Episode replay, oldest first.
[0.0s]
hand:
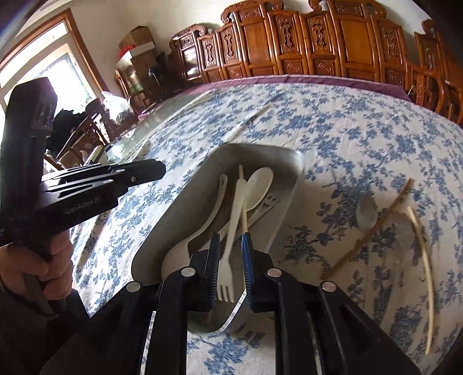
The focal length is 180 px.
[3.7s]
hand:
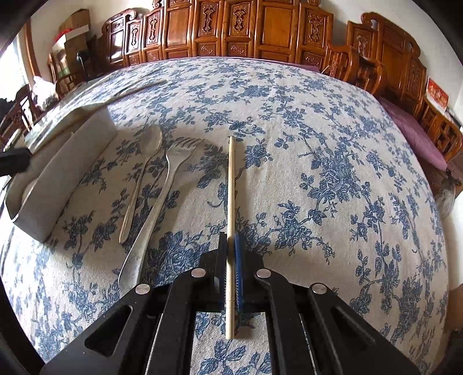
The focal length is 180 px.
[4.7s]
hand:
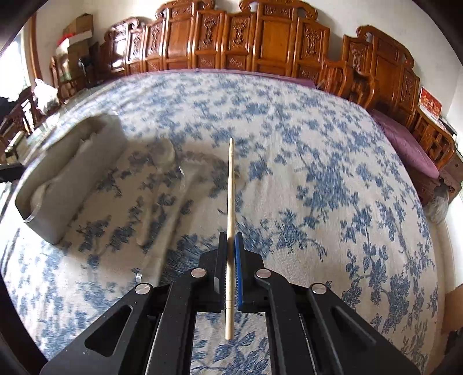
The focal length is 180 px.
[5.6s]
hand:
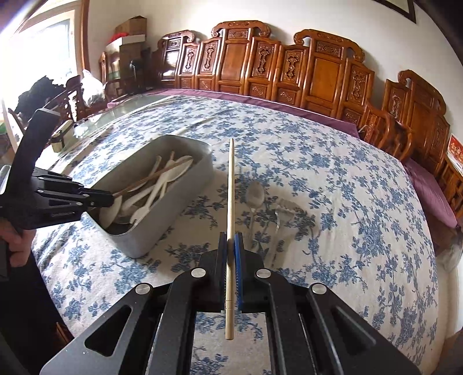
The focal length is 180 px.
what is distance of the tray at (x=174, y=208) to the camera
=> 22.4 centimetres
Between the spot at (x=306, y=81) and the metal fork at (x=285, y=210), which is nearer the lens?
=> the metal fork at (x=285, y=210)
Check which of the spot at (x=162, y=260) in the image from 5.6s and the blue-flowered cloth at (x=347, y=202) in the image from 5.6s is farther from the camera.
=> the blue-flowered cloth at (x=347, y=202) in the image from 5.6s
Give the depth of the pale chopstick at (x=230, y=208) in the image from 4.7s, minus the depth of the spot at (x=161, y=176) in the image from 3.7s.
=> -2.4 centimetres
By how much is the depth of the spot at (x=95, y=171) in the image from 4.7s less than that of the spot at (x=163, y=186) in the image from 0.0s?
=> 13.0 centimetres
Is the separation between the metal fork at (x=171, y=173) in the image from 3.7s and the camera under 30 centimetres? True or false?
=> true
